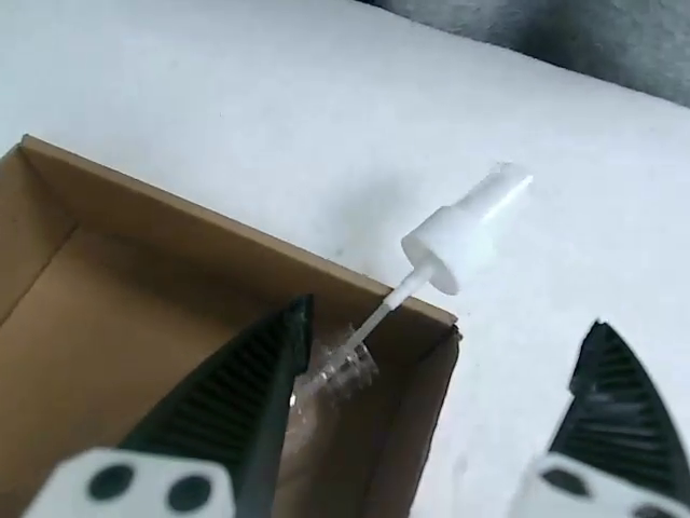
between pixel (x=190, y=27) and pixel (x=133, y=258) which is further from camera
pixel (x=190, y=27)
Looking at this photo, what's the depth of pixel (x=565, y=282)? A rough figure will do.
215mm
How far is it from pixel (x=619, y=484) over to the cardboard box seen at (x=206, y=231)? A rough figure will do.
138mm
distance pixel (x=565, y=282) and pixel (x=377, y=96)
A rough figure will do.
130mm
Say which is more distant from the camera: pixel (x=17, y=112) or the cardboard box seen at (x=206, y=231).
pixel (x=17, y=112)
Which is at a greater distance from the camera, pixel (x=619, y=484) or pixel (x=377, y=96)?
pixel (x=377, y=96)
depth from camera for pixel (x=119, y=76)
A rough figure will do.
245mm
